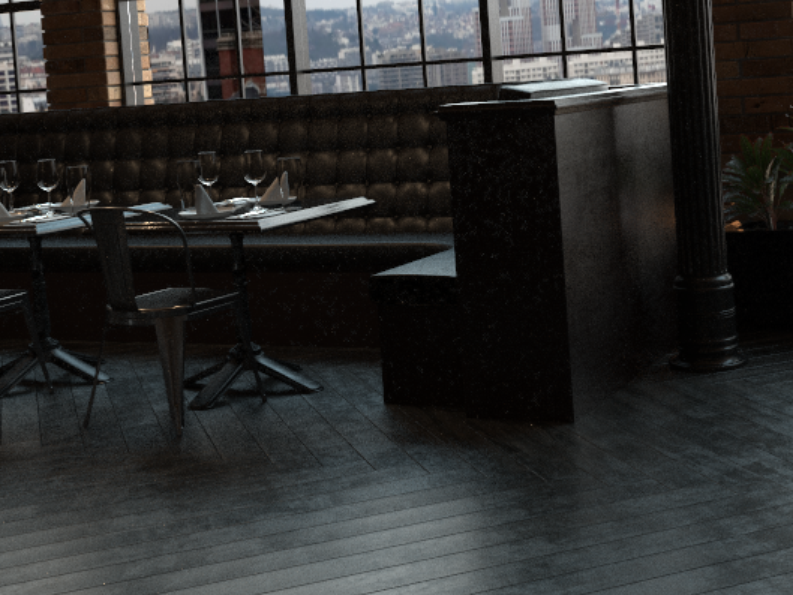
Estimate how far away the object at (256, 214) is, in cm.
527.5
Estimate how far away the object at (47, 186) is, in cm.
596.0
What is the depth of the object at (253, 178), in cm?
552.3
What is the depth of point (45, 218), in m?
5.704
